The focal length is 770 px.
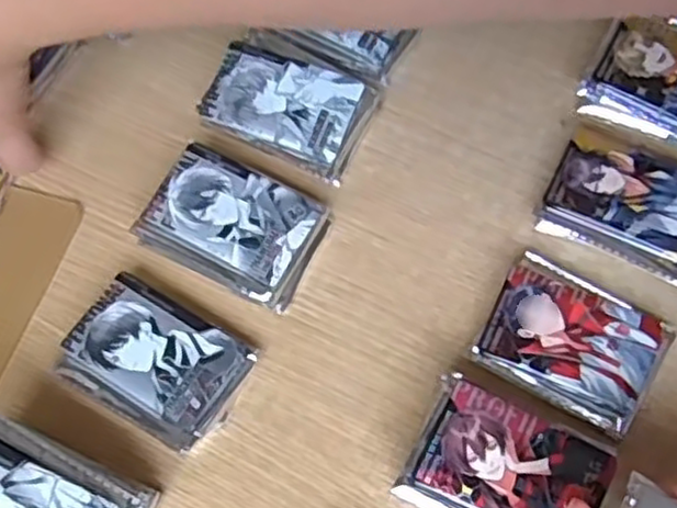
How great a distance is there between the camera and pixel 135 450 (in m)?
0.398

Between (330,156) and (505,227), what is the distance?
106 mm

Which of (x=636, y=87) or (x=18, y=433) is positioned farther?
(x=636, y=87)

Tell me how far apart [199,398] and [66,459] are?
2.63 inches

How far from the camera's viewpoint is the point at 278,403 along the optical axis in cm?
40.2

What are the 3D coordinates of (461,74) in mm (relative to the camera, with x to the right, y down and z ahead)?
(77, -109, 483)

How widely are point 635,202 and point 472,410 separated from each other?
155mm

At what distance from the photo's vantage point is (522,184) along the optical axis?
1.450ft

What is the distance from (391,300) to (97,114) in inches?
8.61

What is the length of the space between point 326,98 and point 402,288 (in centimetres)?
11.7

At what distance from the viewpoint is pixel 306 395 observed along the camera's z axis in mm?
401

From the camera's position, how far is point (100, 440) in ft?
1.316

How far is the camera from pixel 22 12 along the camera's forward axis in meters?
0.351

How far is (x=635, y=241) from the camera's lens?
40.6 centimetres

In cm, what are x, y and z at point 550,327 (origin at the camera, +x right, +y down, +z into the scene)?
(10.8, 3.7, 38.2)

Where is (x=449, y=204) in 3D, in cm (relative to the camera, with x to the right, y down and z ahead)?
(6.4, -2.7, 44.1)

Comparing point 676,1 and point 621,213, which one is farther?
point 621,213

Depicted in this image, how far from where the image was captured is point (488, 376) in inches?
15.49

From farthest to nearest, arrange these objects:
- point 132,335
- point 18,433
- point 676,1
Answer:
1. point 132,335
2. point 18,433
3. point 676,1

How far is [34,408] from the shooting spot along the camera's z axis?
412mm

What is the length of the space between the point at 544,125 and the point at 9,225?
0.315 m

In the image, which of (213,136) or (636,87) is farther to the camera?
(213,136)

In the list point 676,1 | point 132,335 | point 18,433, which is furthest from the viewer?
point 132,335
